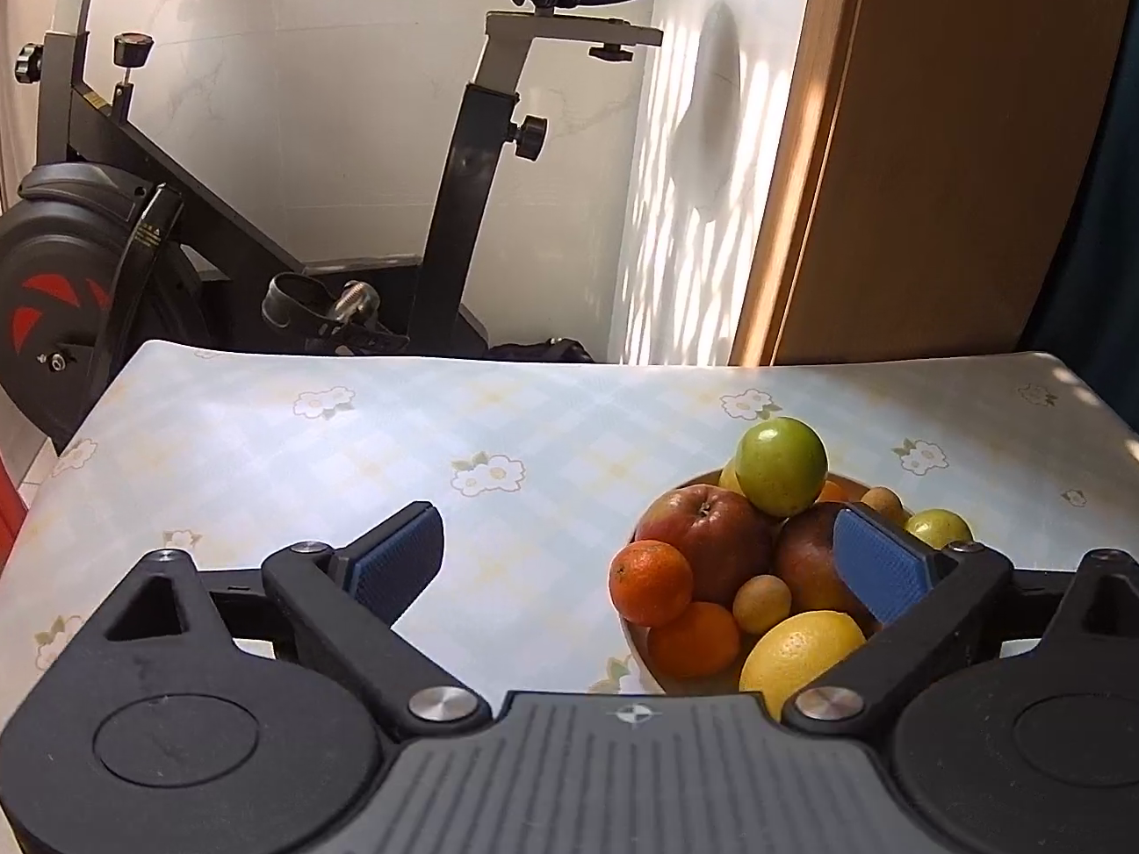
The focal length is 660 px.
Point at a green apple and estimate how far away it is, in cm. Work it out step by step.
Pixel: (782, 464)
Opposite edges: (762, 422), (801, 510)
Size in the image = sqrt((801 - 762)^2 + (510 - 422)^2) = 96 px
True size ≈ 4.7 cm
Depth = focal length * true size / size in the image = 660 * 4.7 / 96 = 32.3 cm
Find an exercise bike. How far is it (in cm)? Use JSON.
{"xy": [113, 250], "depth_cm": 63.2}
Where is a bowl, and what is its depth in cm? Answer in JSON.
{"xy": [636, 635], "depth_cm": 27.7}
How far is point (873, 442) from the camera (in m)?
0.460
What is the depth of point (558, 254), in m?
1.135
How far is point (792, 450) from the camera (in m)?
0.303
